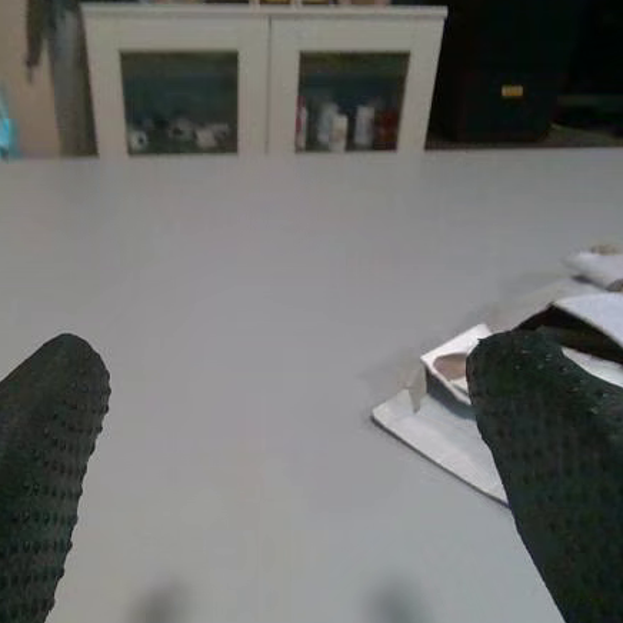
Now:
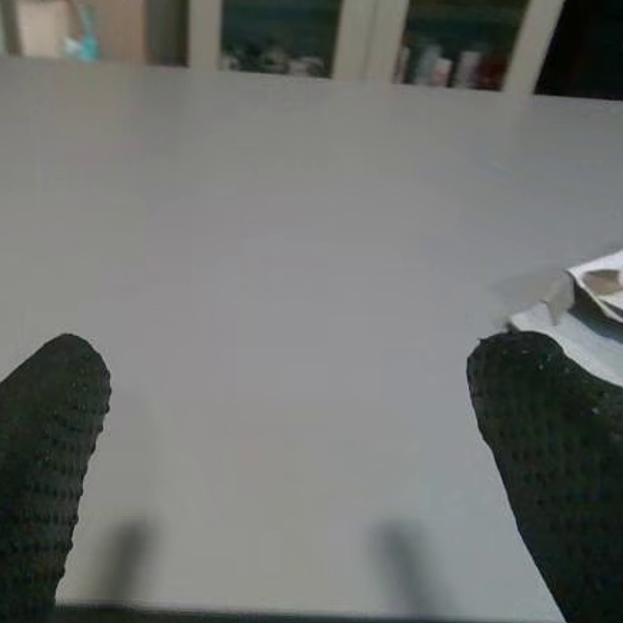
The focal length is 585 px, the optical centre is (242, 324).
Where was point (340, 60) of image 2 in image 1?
[243, 128]
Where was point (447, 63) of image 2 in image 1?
[345, 119]
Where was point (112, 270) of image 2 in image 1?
out of view
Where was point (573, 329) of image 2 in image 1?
[433, 413]
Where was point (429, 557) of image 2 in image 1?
out of view
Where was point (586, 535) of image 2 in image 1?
on the gripper
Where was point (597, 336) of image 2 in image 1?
[456, 417]
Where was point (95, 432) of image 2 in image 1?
on the gripper
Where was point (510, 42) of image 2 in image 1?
[399, 95]
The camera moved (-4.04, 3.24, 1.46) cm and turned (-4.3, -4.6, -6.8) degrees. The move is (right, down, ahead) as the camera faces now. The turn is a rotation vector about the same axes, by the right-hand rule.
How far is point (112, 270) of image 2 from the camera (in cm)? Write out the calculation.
Match in image 1: out of view, so can't triangulate
Estimated depth ≈ 28.9 cm
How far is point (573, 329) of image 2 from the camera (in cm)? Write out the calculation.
Match in image 1: (433, 413)
Lens distortion: small
Corrected for the turn = (433, 413) rotated by (4.3, 4.6, 6.8) degrees = (474, 396)
Shift in x = 474 − 573 = -99 px
Pixels from centre = 474 − 242 = 232 px
Depth = (focal length × move right − pixels from centre × move ahead) / shift = (585 × (-4.04) − 232 × 1.46) / (-99) = (-2363.4 − 338.72) / (-99) = -2702.12 / (-99) = 27.3 cm
